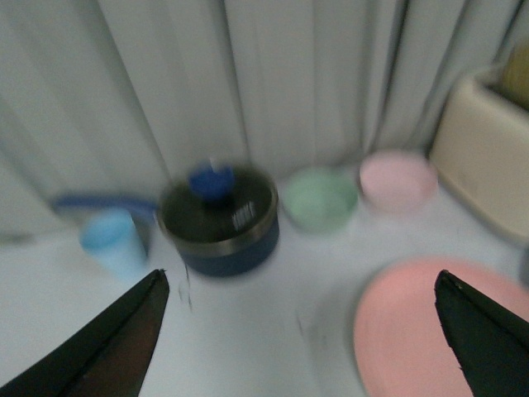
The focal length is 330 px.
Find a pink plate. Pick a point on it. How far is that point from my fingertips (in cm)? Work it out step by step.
Where the fingertips would meet: at (293, 272), depth ~ 10.2 cm
Pink plate: at (397, 179), depth ~ 56.1 cm
Forward = object depth - fingertip depth = 56.1 - 10.2 = 45.9 cm
Right of the fingertips ~ 21.8 cm
Down from the fingertips ~ -6.1 cm
Straight-line distance = sqrt(forward**2 + right**2 + down**2) = sqrt(45.9**2 + 21.8**2 + (-6.1)**2) = 51.2 cm
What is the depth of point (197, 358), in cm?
40.0
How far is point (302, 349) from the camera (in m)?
0.395
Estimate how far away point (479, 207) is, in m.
0.493
